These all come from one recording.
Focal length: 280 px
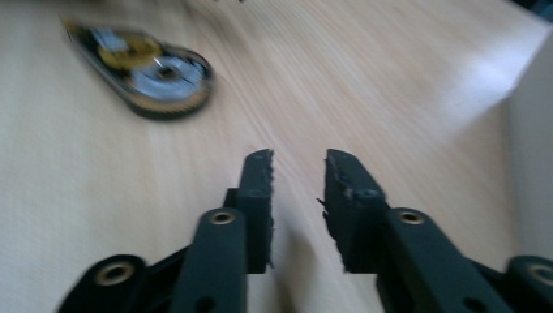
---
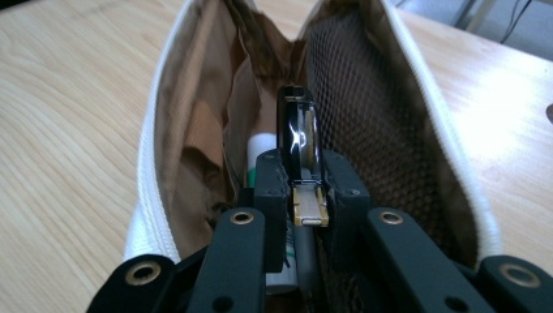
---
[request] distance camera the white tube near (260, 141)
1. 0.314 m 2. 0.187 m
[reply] 2
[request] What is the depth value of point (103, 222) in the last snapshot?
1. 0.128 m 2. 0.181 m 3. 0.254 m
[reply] 2
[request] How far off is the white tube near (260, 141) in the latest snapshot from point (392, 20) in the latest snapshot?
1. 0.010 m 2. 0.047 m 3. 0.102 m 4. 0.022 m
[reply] 3
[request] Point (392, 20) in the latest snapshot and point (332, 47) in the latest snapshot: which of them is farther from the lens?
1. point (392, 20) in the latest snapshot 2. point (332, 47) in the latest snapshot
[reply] 2
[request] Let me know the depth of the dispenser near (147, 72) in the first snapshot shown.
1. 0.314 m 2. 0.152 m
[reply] 2
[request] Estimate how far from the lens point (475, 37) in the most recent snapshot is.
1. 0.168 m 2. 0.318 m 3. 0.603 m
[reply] 2
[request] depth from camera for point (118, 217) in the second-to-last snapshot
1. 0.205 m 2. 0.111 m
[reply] 2
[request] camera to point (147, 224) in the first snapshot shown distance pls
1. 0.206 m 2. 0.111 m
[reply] 2
